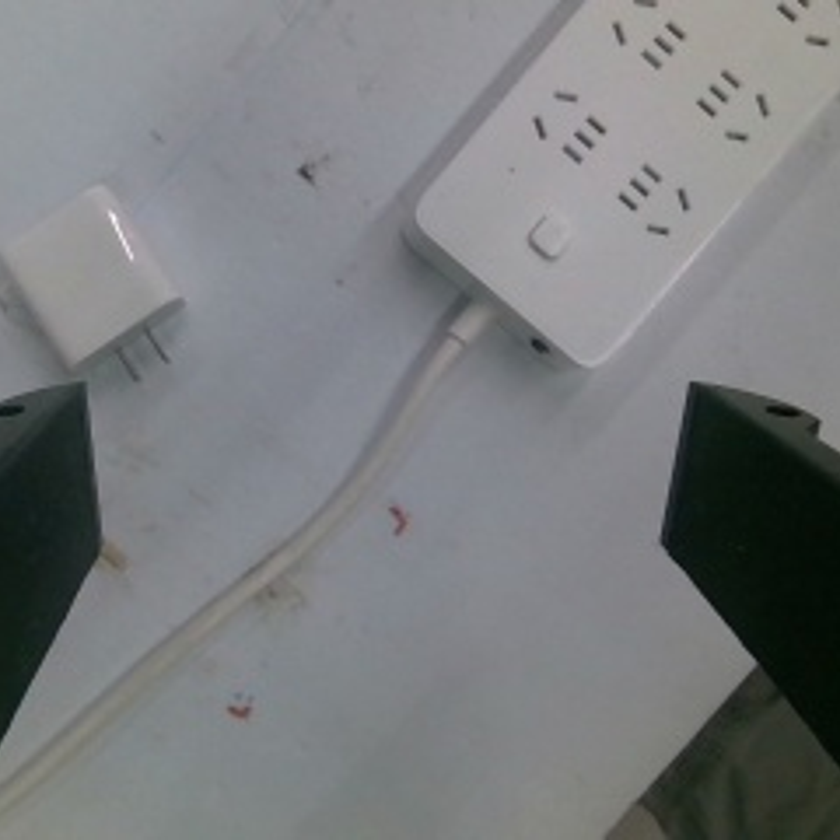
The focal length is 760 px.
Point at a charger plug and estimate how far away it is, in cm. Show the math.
Pixel: (92, 274)
Edges: (45, 217), (132, 345)
Apparent size = sqrt((132 - 45)**2 + (345 - 217)**2) = 155 px
Physical size ~ 5.4 cm
Distance = focal length * physical size / apparent size = 760 * 5.4 / 155 = 26.5 cm
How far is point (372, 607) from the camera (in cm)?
29.1
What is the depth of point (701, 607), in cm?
29.2
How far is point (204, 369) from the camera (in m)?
0.29
